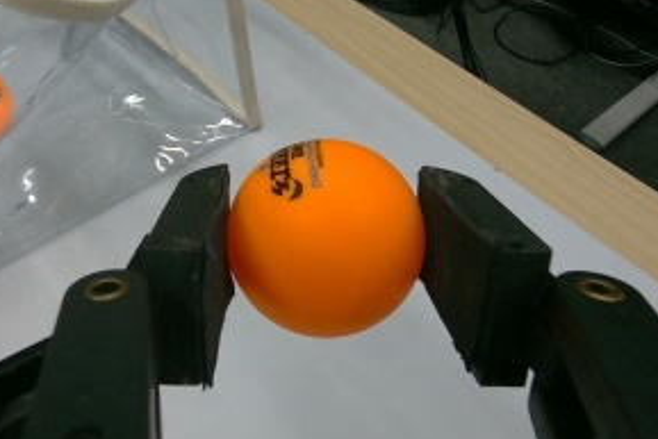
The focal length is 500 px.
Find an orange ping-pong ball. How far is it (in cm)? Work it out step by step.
Position in the image: (326, 239)
Edges: (228, 238), (424, 238)
Span in the image = 424 − 228 = 196 px
Actual span ≈ 3.5 cm
Distance = focal length × actual span / span in the image = 500 × 3.5 / 196 = 8.9 cm
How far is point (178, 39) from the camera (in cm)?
40.7
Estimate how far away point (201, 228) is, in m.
0.077
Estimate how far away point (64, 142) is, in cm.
34.1
